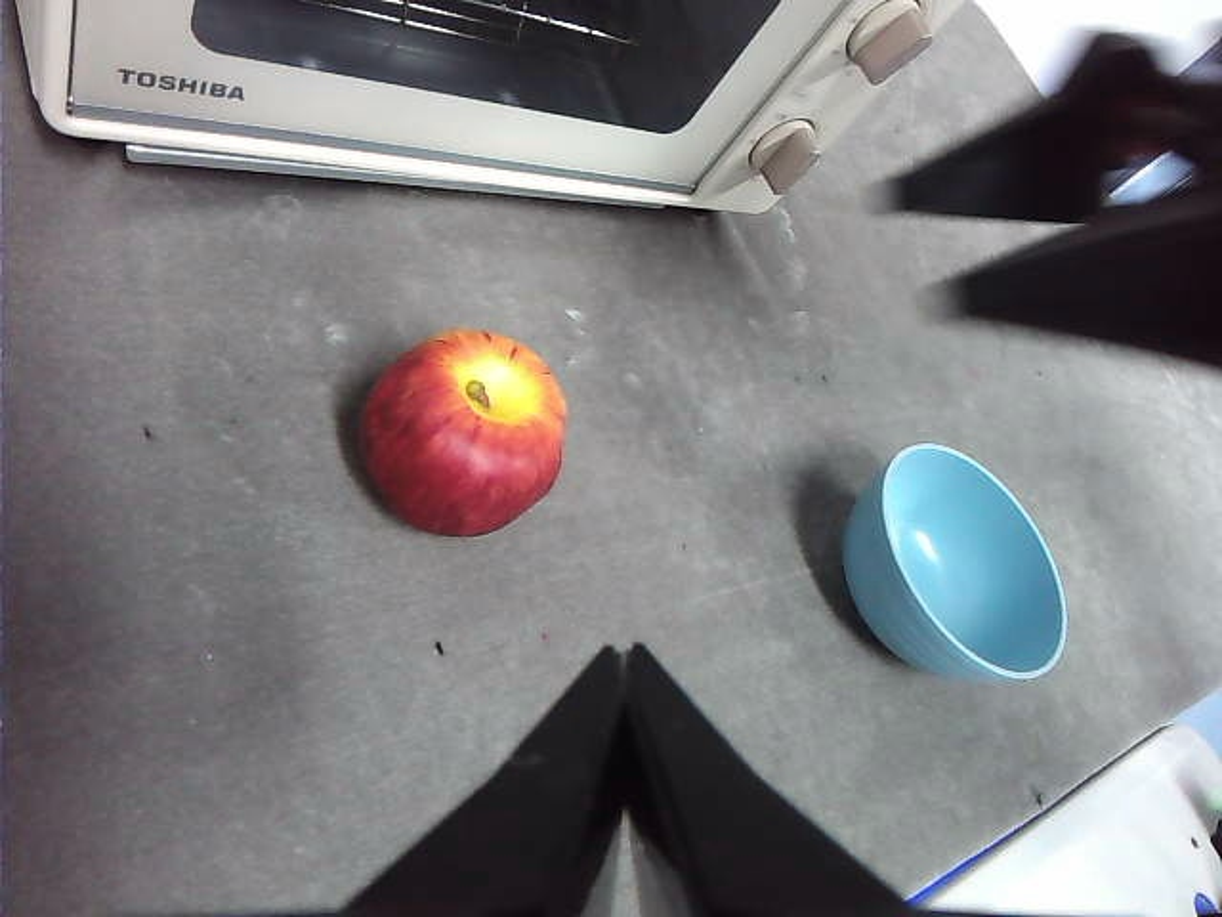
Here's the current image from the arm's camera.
Looking at the picture, what's the actual width of the apple near column 464, row 434?
Answer: approx. 7.8 centimeters
